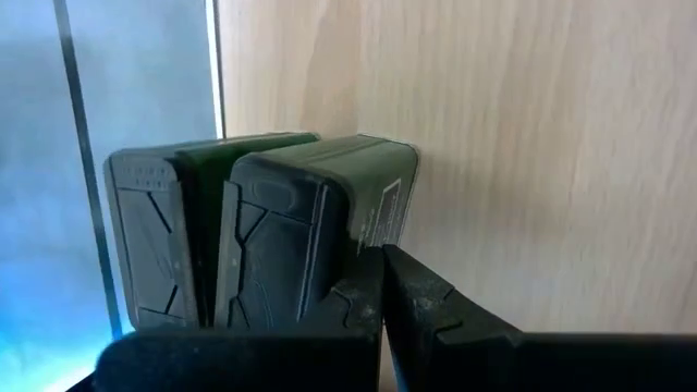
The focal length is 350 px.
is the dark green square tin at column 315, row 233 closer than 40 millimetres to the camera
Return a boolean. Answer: False
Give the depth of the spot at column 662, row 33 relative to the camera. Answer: 110 millimetres
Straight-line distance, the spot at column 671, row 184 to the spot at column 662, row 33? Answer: 49 millimetres
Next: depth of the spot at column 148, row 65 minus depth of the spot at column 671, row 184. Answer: 1195 millimetres
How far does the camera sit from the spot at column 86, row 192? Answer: 1608 millimetres
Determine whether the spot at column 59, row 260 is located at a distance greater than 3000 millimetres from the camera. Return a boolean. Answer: False
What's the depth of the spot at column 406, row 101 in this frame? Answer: 143 millimetres
